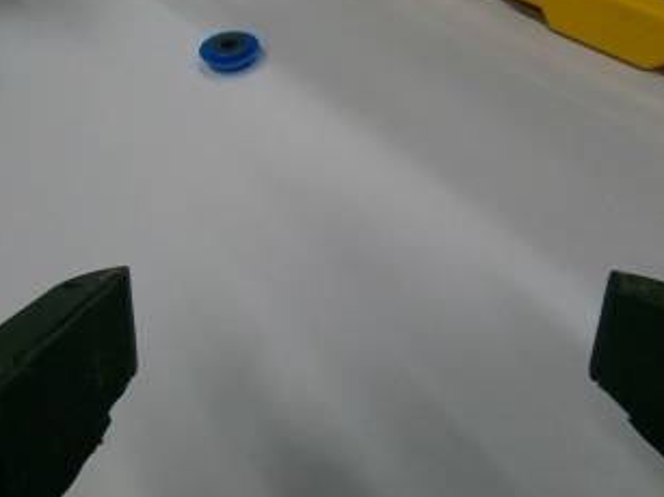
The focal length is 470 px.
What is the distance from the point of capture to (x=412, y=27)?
0.797 ft

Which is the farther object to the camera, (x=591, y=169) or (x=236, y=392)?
(x=591, y=169)

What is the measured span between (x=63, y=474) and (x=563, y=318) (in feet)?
0.451

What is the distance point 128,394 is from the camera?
13.7cm

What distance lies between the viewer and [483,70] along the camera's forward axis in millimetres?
221

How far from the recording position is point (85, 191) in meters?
0.185

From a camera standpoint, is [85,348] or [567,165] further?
[567,165]

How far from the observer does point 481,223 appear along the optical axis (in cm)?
16.9

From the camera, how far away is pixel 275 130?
20.1 centimetres

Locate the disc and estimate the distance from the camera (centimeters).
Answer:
(230, 48), 23.0 centimeters

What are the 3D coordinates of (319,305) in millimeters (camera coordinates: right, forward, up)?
(-4, 152, -18)

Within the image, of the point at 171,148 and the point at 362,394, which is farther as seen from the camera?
the point at 171,148

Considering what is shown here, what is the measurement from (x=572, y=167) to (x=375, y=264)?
0.295ft

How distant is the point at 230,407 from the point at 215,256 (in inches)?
2.12

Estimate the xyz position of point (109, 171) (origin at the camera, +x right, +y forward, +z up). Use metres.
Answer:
(-0.092, 0.191, 0.032)

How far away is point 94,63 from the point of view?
0.775 ft

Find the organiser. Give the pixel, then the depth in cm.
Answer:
[658, 29], 20.5 cm

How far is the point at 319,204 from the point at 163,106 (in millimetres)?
95

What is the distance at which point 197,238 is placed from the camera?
0.555 feet
